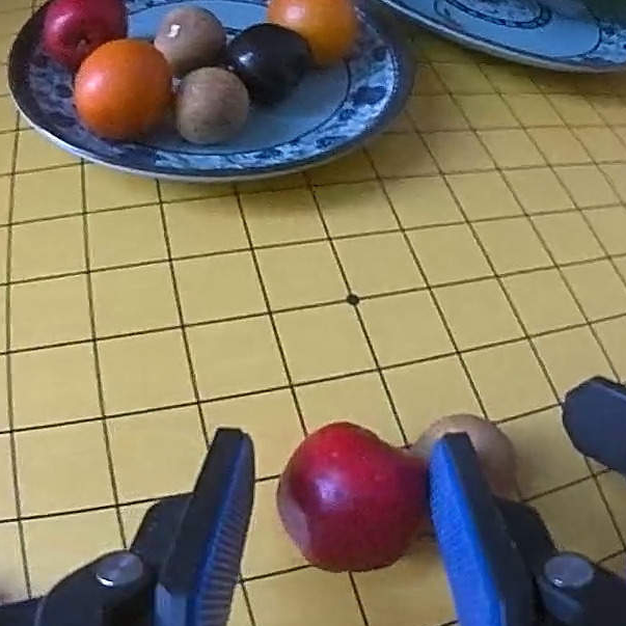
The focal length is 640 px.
What's the actual width across the red apple at (x=352, y=494), in meters? Round it. It may not be in the frame, in which case answer "null". -> 0.03 metres
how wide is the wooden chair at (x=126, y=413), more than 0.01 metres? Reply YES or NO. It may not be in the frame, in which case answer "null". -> null
Is a yellow grid mat in the frame? Reply YES or NO. -> YES
